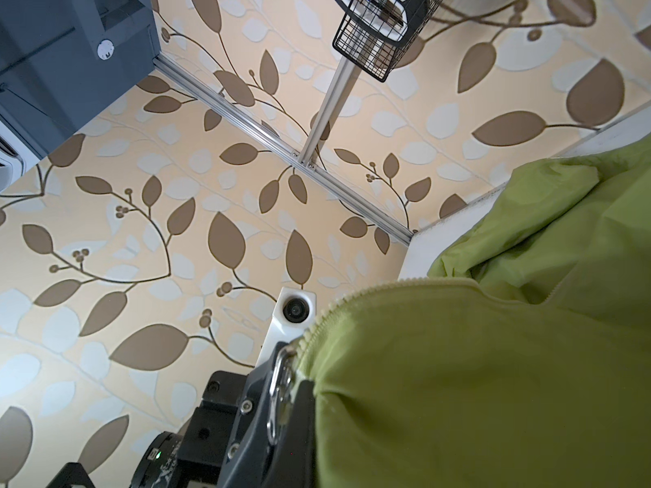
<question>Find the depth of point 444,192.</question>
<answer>Its depth is about 0.723 metres.</answer>
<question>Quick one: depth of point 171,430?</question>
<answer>It's 0.586 metres away.</answer>
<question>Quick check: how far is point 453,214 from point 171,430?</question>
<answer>Around 0.816 metres.</answer>
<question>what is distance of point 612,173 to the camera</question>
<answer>Looks like 0.337 metres.</answer>
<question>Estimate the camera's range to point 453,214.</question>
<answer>Depth: 0.727 metres.</answer>
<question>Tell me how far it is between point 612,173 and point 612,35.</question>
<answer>Estimated: 0.200 metres.</answer>
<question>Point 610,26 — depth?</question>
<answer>Somewhere near 0.376 metres.</answer>
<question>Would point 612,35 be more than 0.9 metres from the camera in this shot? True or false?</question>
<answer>false</answer>
